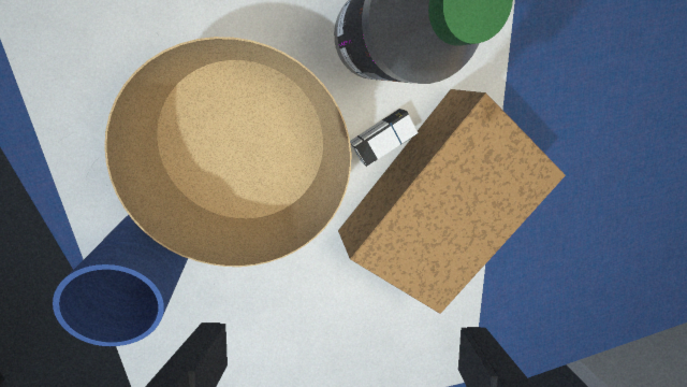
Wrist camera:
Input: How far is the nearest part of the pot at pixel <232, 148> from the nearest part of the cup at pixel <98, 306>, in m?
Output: 0.008 meters.
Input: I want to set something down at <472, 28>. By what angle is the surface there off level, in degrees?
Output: 0°.
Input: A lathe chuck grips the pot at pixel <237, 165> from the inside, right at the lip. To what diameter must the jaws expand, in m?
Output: 0.147 meters.
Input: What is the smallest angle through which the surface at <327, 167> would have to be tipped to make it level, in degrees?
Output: 78°.
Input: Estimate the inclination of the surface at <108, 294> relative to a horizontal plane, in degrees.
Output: 90°.
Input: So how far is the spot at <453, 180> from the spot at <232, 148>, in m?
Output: 0.176 meters.
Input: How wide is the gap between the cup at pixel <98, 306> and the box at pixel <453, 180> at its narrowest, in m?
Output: 0.127 meters.
